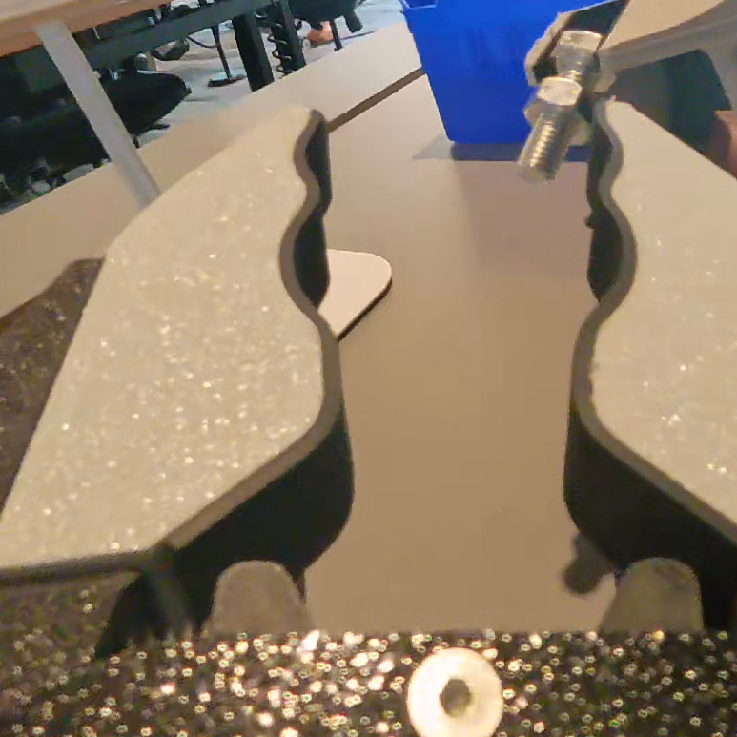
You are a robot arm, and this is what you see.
<question>I need the depth offset of the point at [360, 70] relative to the point at [142, 718], please. Reply in plain English.</question>
<answer>Around 64.0 cm deeper.</answer>
<question>How far from the camera would you say the point at [320, 526] is? Reply in plain English.</question>
<answer>The point at [320, 526] sits about 8.1 cm away.</answer>
<question>How far does the point at [461, 384] lie from the point of view of this shot? Reply in plain English.</question>
<answer>Estimated at 28.3 cm.</answer>
